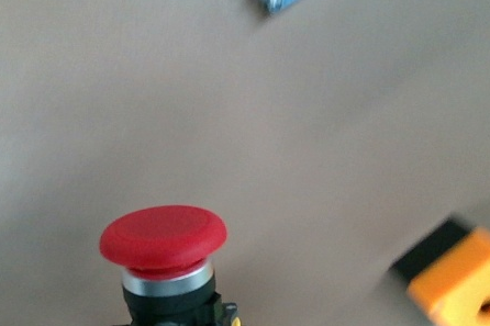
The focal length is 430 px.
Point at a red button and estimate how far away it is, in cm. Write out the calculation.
Pixel: (158, 242)
Opposite edges: (100, 242), (223, 242)
Size in the image = 223 − 100 = 123 px
True size ≈ 3.8 cm
Distance = focal length × true size ÷ size in the image = 430 × 3.8 ÷ 123 = 13.3 cm
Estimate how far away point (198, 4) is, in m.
0.288
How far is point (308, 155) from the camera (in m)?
0.336
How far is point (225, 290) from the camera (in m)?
0.376
